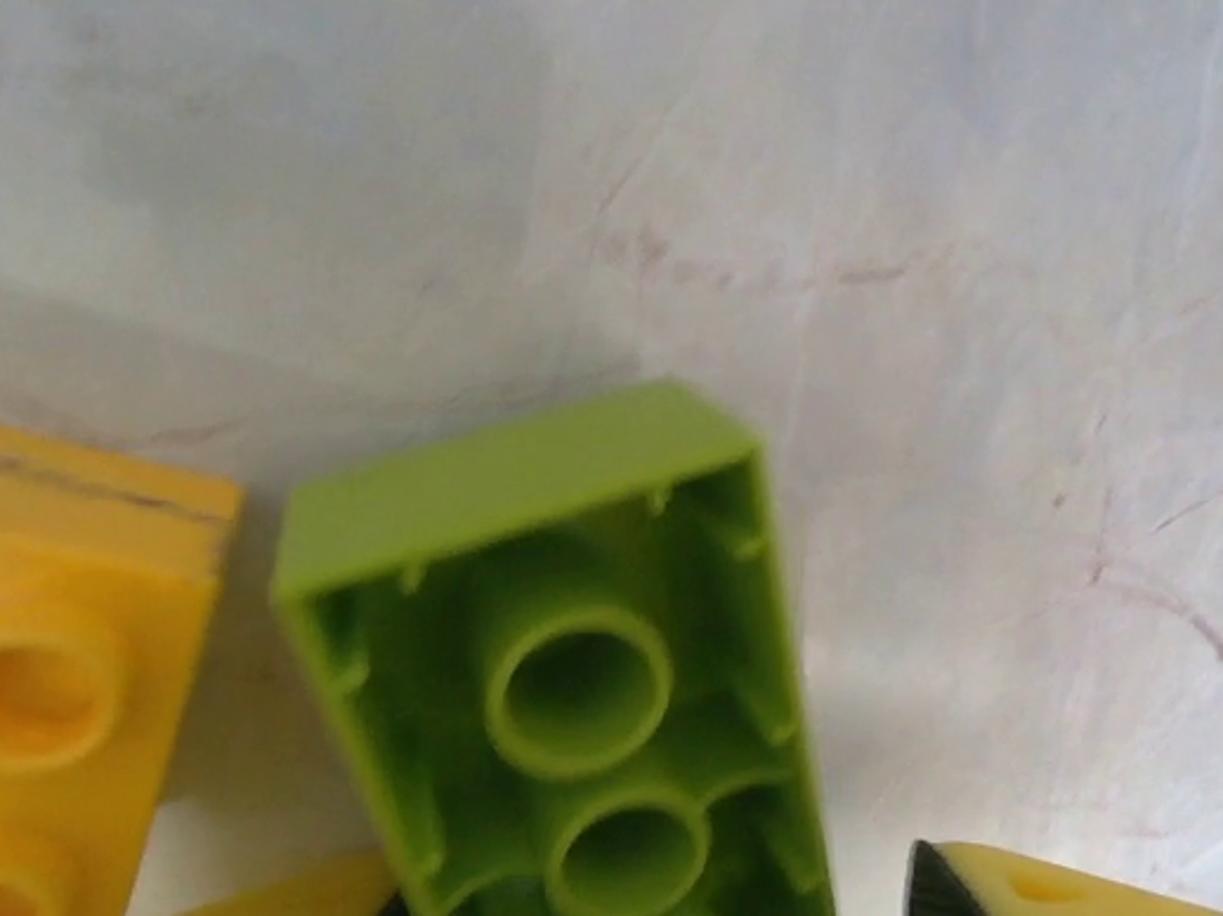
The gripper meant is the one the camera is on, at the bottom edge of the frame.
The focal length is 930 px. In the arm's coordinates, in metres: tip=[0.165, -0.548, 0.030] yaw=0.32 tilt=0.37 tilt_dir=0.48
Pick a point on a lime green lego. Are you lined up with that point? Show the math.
Lime green lego: at (532, 607)
Going straight down, the gripper lands at: (681, 892)
Offset right in the image ≈ -0.015 m
Offset up in the image ≈ 0.040 m
Image right, in the arm's axes = (cos(yaw), sin(yaw)) = (cos(0.32), sin(0.32)) = (0.949, 0.315)
Image up, in the arm's axes = (-sin(yaw), cos(yaw)) = (-0.315, 0.949)
Move = offset right × image right + offset up × image up = -0.015 × (0.949, 0.315) + 0.040 × (-0.315, 0.949) = (-0.027, 0.033) m
New position = tip + move = (0.165, -0.548) + (-0.027, 0.033) = (0.138, -0.515) m
Length of the move = √((-0.027)² + 0.033²) = 0.043 m
Lined up (within 0.02 m)? 0.043 ≥ 0.02, so no
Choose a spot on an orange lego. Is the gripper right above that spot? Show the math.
Orange lego: at (76, 555)
Going straight down, the gripper lands at: (681, 892)
Offset right in the image ≈ -0.042 m
Offset up in the image ≈ 0.046 m
Image right, in the arm's axes = (cos(yaw), sin(yaw)) = (cos(0.32), sin(0.32)) = (0.949, 0.315)
Image up, in the arm's axes = (-sin(yaw), cos(yaw)) = (-0.315, 0.949)
Move = offset right × image right + offset up × image up = -0.042 × (0.949, 0.315) + 0.046 × (-0.315, 0.949) = (-0.054, 0.030) m
New position = tip + move = (0.165, -0.548) + (-0.054, 0.030) = (0.111, -0.518) m
Length of the move = √((-0.054)² + 0.030²) = 0.062 m
Lined up (within 0.02 m)? 0.062 ≥ 0.02, so no
